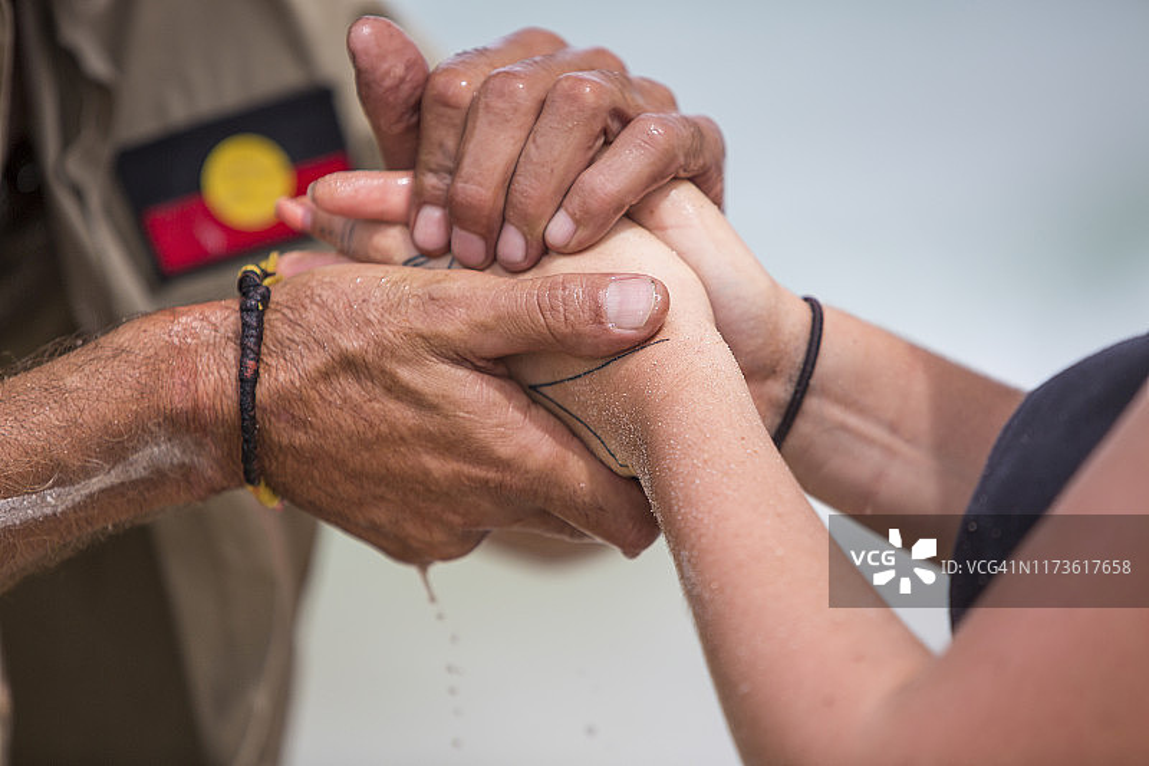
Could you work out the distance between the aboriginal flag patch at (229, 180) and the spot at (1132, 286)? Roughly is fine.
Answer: Best guess: 34 centimeters.
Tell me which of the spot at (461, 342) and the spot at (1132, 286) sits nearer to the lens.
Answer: Going with the spot at (461, 342).
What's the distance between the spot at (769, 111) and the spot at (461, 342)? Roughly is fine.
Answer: Estimated: 30 centimeters.
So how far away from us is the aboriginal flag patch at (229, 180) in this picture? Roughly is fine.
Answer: It's 51 centimeters away.
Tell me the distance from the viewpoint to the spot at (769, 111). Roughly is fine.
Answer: 59 centimeters from the camera.
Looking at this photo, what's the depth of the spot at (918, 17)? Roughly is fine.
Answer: The camera is 58 centimeters from the spot at (918, 17).
